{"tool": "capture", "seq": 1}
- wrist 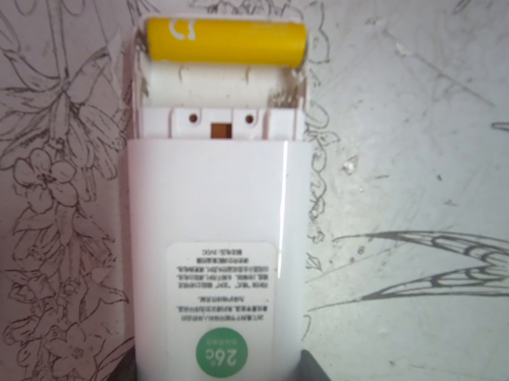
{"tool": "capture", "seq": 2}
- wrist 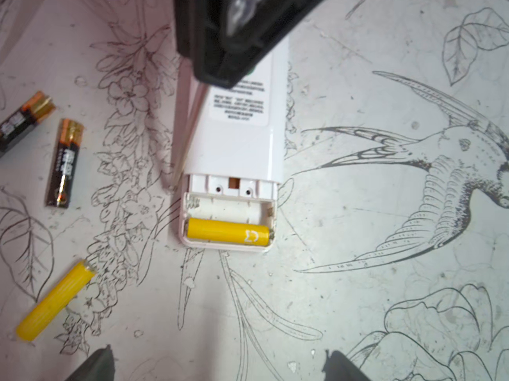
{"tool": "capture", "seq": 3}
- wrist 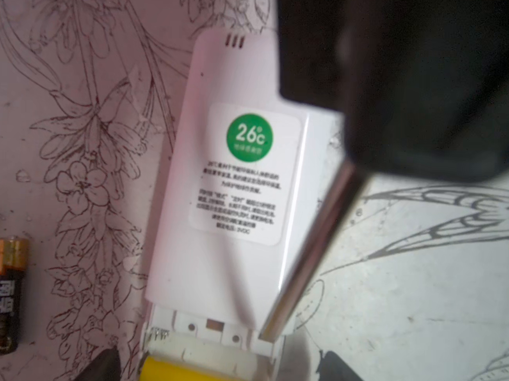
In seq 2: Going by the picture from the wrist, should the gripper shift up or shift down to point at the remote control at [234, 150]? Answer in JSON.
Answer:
{"value": "up"}
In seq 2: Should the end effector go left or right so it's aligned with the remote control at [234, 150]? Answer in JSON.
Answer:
{"value": "right"}
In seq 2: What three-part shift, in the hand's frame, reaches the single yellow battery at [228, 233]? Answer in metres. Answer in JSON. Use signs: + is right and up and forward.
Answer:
{"right_m": 0.007, "up_m": 0.019, "forward_m": 0.057}
